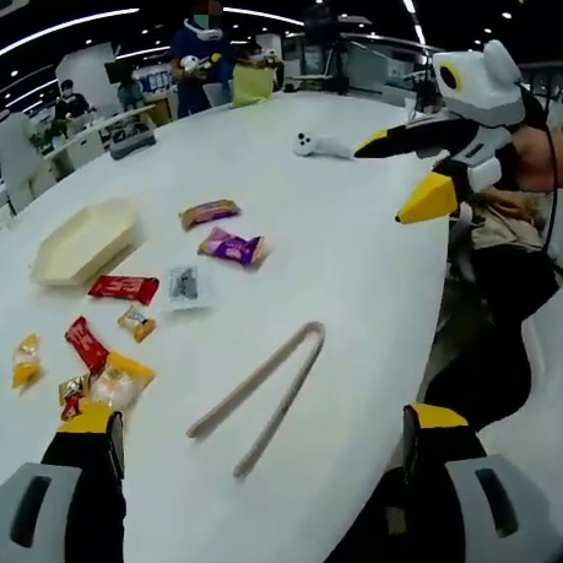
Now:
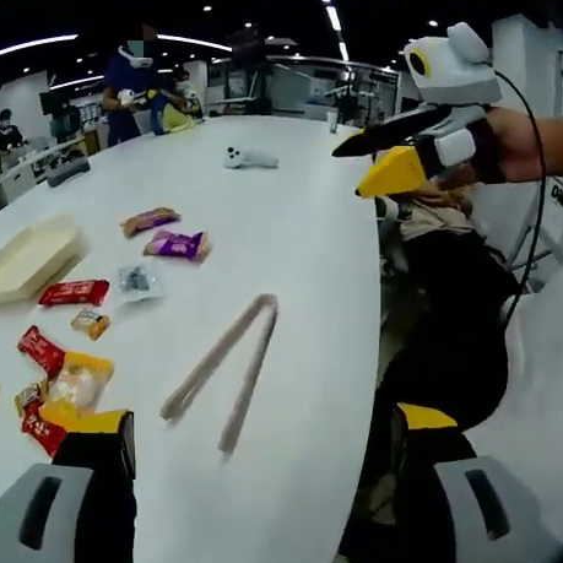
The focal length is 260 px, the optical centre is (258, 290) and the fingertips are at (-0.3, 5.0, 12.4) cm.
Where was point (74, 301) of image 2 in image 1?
[123, 297]
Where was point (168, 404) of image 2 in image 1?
[196, 426]
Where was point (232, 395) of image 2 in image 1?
[261, 423]
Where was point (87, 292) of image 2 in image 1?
[136, 290]
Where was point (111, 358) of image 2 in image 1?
[151, 366]
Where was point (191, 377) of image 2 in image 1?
[223, 404]
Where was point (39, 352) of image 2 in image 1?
[84, 348]
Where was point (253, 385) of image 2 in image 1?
[282, 415]
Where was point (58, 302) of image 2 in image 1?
[107, 295]
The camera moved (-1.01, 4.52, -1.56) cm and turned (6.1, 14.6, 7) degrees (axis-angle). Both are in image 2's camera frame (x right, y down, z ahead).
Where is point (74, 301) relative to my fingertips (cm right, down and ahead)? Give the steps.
In image 1: (123, 297)
Lens distortion: noticeable, but triangulation still works here
Corrected for the turn = (123, 297) rotated by (-6.1, -14.6, -7) degrees = (25, 354)
Shift in y = 354 - 301 = 53 px
Pixels from centre = 354 - 290 = 64 px
Depth = (focal length · move down - pixels from centre · move ahead) / shift = (260 · 4.52 - 64 · (-1.56)) / 53 = (1175.2 - (-99.84)) / 53 = 1275.04 / 53 = 24.1 cm
Right of the camera ≈ -20.9 cm
Down from the camera ≈ 1.2 cm
From the fingertips = (right, down, depth) - fingertips = (-20.9, 1.2, 24.1) - (-0.3, 5.0, 12.4) = (-20.6, -3.8, 11.7) cm
Between the fingers? no
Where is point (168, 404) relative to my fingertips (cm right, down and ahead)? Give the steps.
In image 1: (196, 426)
Lens distortion: too large to triangulate
Depth by eye ≈ 16.1 cm
Right of the camera ≈ -6.2 cm
Down from the camera ≈ 7.9 cm
From the fingertips = (right, down, depth) - fingertips = (-6.2, 7.9, 16.1) - (-0.3, 5.0, 12.4) = (-5.9, 2.9, 3.7) cm
Between the fingers? no
